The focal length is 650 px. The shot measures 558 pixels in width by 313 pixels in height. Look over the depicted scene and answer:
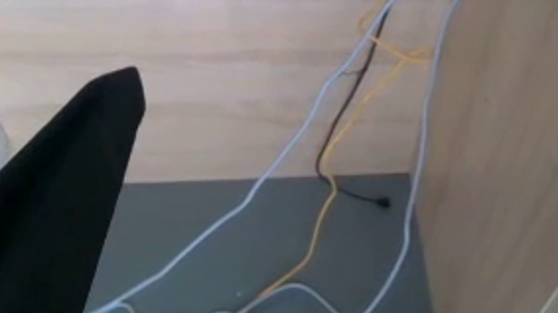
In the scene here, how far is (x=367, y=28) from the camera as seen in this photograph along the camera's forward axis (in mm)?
919

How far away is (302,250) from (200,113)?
0.274 meters

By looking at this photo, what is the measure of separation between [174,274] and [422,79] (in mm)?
490

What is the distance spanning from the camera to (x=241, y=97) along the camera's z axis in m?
1.024

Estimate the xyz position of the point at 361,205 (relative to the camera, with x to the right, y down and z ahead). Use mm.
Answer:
(145, 85, 1129)

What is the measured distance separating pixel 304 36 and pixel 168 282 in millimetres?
440

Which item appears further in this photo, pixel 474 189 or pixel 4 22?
pixel 4 22

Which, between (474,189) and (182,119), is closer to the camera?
(474,189)

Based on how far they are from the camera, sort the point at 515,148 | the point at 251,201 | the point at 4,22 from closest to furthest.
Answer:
the point at 515,148 → the point at 4,22 → the point at 251,201

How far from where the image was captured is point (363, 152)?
1.121 meters

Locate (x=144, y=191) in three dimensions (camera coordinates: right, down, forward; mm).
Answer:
(-219, 61, 1168)

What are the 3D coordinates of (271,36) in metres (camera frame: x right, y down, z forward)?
(-0.007, -0.165, 0.930)

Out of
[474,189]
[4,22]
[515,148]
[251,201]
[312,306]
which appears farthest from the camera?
[251,201]

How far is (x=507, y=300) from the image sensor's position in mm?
720

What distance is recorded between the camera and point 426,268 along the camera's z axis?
1.071 m

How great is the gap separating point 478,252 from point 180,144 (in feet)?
1.697

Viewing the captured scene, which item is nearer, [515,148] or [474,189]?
[515,148]

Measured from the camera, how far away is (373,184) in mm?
1154

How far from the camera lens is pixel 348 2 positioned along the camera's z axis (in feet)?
2.902

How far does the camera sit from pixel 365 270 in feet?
3.509

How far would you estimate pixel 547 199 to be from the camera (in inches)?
23.97

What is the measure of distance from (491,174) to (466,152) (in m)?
0.097

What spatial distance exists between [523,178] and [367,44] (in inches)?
13.89
